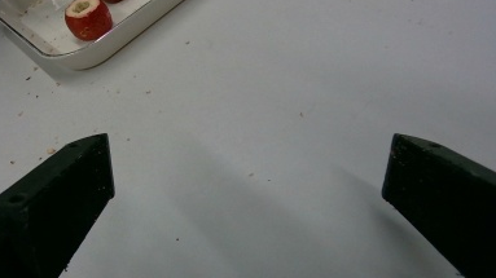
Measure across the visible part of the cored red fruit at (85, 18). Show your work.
Real span: about 2.9 cm
Endpoints: (68, 28), (106, 8)
Apparent span = sqrt((106 - 68)^2 + (28 - 8)^2) = 43 px
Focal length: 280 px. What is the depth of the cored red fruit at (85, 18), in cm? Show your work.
Depth = focal length * real span / apparent span = 280 * 2.9 / 43 = 18.9 cm
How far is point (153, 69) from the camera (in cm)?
17.5
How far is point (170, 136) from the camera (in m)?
0.142
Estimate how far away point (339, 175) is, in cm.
11.3
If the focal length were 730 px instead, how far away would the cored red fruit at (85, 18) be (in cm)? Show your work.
Depth = focal length * real span / apparent span = 730 * 2.9 / 43 = 49.2 cm
